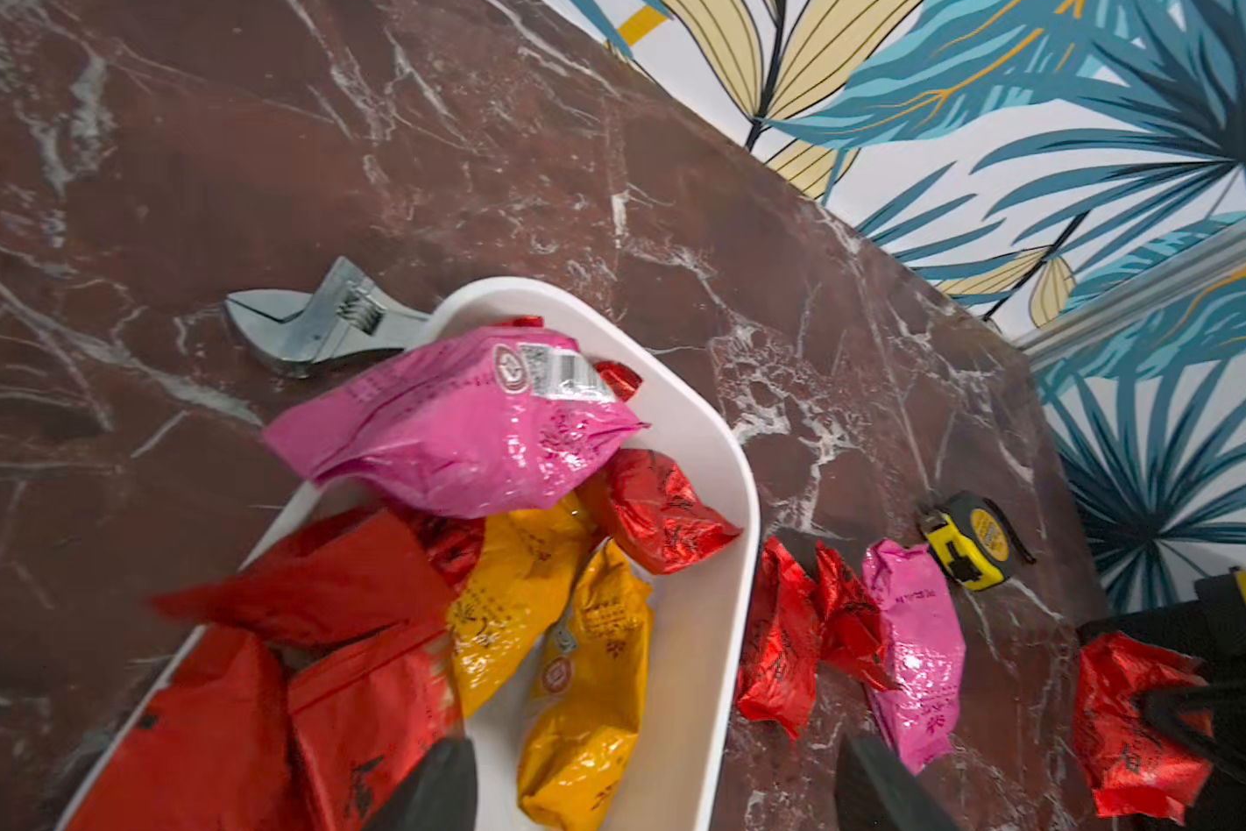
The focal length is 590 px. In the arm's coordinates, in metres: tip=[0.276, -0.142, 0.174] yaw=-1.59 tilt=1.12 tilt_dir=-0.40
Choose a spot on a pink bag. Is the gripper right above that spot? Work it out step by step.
Pink bag: at (453, 439)
Spot straight below the gripper: (373, 777)
Gap right in the picture ~ -0.024 m (measured in the arm's xy plane; from this camera angle, the point appears right of the landing spot)
Gap up in the picture ~ 0.072 m
Picture right, in the arm's axes = (cos(yaw), sin(yaw)) = (cos(-1.59), sin(-1.59)) = (-0.019, -1.000)
Picture up, in the arm's axes = (-sin(yaw), cos(yaw)) = (1.000, -0.019)
Move = gap right * picture right + gap up * picture up = -0.024 * (-0.019, -1.000) + 0.072 * (1.000, -0.019) = (0.072, 0.023) m
Target = tip + move = (0.276, -0.142) + (0.072, 0.023) = (0.348, -0.119) m
Distance to move = sqrt(0.072**2 + 0.023**2) = 0.076 m
Lined up (within 0.02 m)? 0.076 >= 0.02, so no
